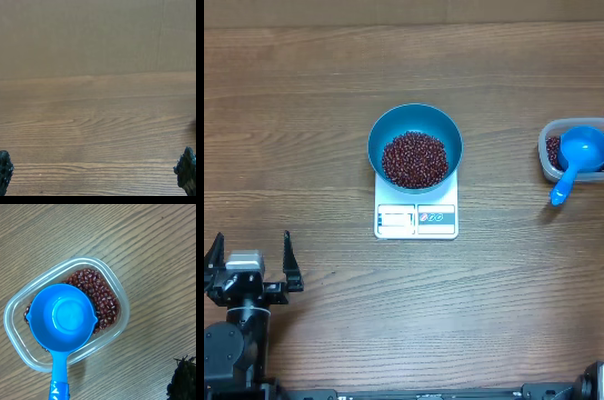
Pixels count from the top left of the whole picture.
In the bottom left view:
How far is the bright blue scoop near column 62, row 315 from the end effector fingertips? about 18.0 centimeters
